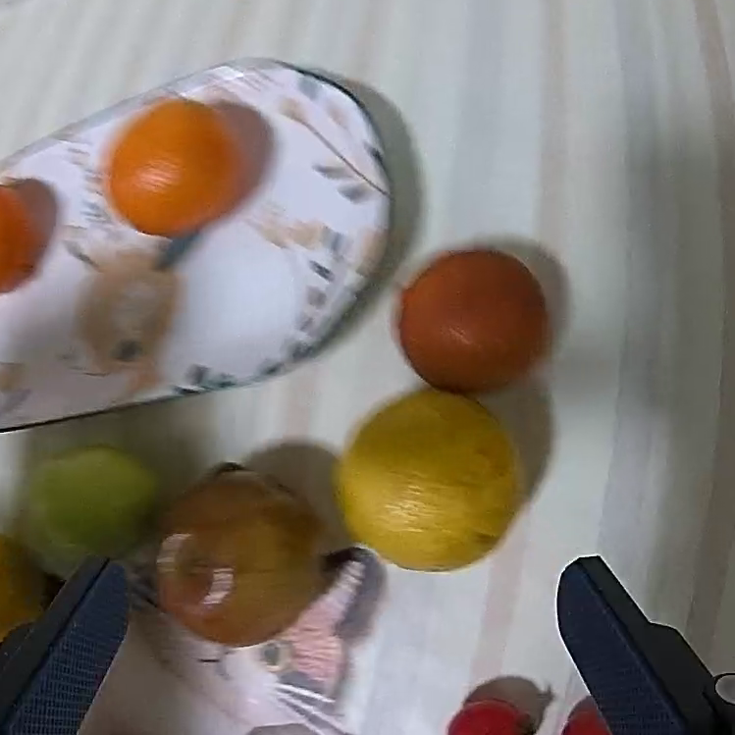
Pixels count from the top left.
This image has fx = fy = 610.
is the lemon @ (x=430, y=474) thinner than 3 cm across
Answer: No.
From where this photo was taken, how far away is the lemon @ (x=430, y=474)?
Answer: Somewhere near 7 in.
